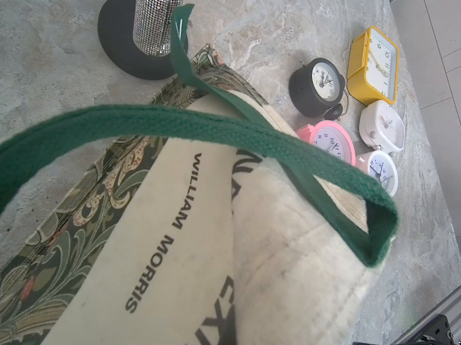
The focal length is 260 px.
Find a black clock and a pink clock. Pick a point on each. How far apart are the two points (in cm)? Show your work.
Black clock: pixel (316, 81), depth ≈ 44.5 cm
Pink clock: pixel (326, 133), depth ≈ 44.2 cm
Difference across the image ≈ 8.8 cm
Depth difference = 44.5 - 44.2 = 0.3 cm
Distance = √(difference across the image² + depth difference²) = √(8.8² + 0.3²) = 8.8 cm
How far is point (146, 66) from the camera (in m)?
0.332
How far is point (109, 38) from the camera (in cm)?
31.8
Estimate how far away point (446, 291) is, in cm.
57.0
